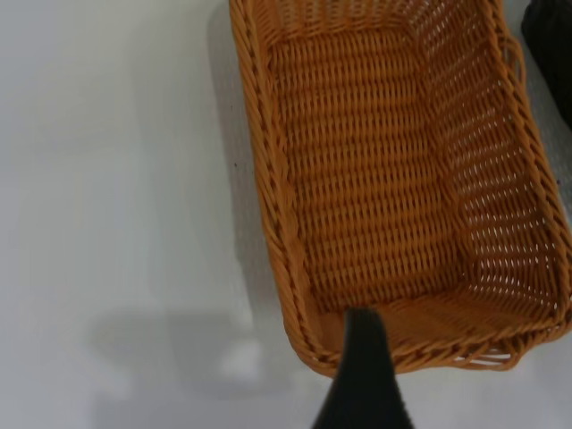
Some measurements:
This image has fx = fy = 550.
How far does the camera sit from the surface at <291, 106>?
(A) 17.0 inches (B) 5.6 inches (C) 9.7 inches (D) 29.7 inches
A
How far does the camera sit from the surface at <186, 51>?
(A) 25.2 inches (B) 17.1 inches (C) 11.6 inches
B
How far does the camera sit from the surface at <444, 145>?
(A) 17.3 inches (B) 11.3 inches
A
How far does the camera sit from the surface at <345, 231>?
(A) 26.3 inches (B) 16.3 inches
B
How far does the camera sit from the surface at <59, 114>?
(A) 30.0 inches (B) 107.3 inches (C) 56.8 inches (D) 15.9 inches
D
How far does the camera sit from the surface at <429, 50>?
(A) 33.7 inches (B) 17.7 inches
B
